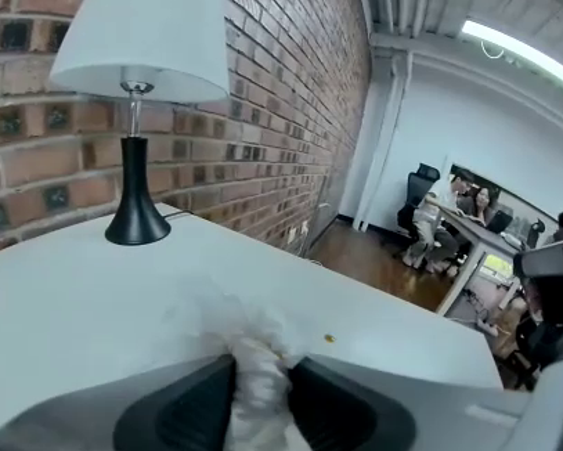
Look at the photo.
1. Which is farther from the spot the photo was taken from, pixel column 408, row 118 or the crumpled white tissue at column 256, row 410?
Pixel column 408, row 118.
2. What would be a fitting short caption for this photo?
A gripper works at a white table beside a brick wall.
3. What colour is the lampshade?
The lampshade is white.
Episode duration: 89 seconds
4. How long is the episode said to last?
89 seconds
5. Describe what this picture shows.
A gripper holds something white and crumpled over a white table with a lamp near a brick wall, while people sit at a desk in the background.
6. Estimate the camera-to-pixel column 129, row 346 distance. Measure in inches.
4.4 inches.
